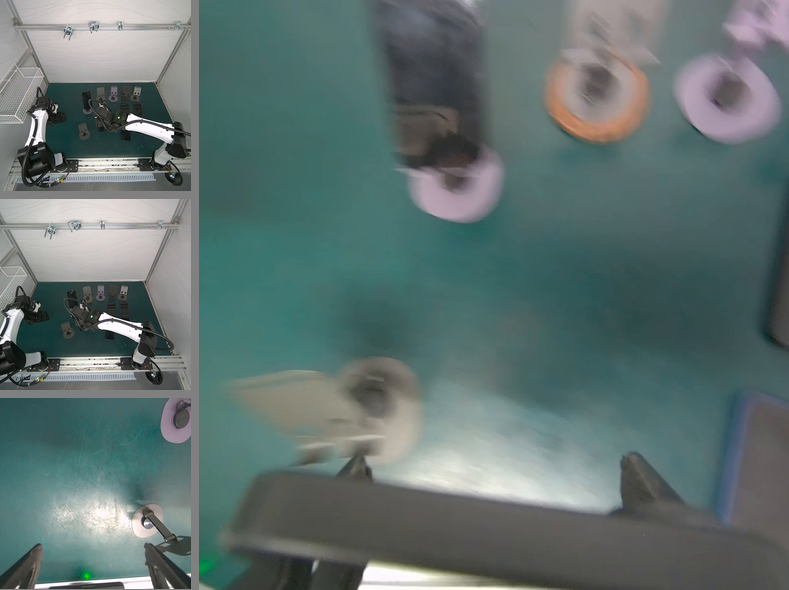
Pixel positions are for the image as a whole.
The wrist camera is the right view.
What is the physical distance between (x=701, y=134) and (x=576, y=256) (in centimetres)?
16.1

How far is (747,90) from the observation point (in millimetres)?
320

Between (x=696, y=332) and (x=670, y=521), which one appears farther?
(x=696, y=332)

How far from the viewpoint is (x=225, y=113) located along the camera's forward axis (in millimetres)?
368

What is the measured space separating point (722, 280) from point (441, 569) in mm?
314

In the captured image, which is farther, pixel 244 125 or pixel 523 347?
pixel 244 125

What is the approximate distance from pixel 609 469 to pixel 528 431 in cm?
6.7

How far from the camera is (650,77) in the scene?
33.2cm

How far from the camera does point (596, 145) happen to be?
32.2cm

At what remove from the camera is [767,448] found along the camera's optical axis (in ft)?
0.850

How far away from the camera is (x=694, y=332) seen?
0.919 ft

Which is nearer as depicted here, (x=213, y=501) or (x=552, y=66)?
(x=213, y=501)

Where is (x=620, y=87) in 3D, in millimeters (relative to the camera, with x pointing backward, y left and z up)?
(-323, -121, 187)

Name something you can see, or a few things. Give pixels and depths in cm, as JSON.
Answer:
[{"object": "phone", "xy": [785, 474], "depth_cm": 25.5}]

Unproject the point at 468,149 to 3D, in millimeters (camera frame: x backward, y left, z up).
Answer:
(-252, 19, 103)

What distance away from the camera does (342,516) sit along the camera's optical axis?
55 millimetres

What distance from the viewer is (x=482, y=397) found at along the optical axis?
0.281 m

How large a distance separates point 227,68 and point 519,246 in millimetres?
411
